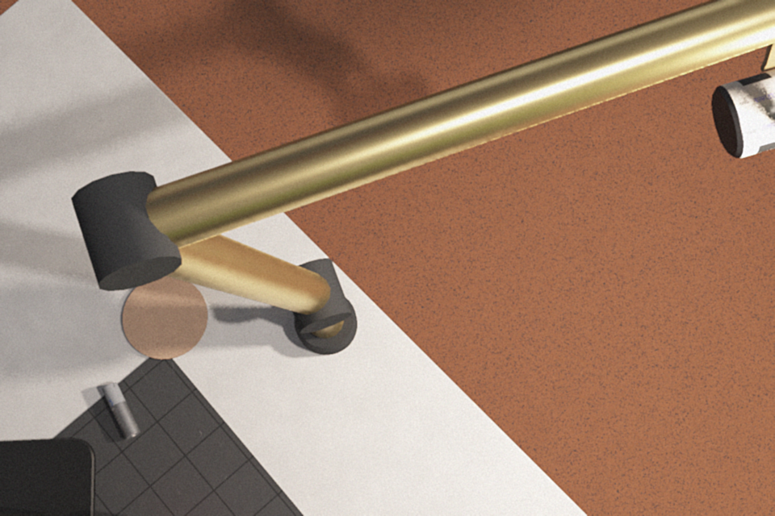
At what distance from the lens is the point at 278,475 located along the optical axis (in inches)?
47.35

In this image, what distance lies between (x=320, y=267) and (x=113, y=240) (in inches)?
16.32

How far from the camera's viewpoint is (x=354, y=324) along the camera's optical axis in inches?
47.59

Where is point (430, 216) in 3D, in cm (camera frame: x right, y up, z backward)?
(9.0, 8.7, -218.4)

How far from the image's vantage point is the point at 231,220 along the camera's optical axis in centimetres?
67.2

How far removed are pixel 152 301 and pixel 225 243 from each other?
484 millimetres

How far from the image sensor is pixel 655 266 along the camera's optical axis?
215.6 centimetres

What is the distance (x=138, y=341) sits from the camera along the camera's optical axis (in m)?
1.234

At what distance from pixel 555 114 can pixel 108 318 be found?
0.719 m

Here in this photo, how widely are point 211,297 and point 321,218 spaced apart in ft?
3.102

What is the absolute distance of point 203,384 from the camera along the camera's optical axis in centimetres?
122.7

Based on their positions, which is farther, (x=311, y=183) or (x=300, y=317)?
(x=300, y=317)

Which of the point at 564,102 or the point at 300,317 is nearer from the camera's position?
the point at 564,102

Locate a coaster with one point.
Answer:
(165,318)

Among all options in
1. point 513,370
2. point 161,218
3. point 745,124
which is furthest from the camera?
point 513,370

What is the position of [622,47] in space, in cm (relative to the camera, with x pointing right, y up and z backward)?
(15.7, 14.2, -70.3)

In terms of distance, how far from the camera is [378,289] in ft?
7.053

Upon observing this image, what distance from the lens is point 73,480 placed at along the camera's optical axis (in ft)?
3.909
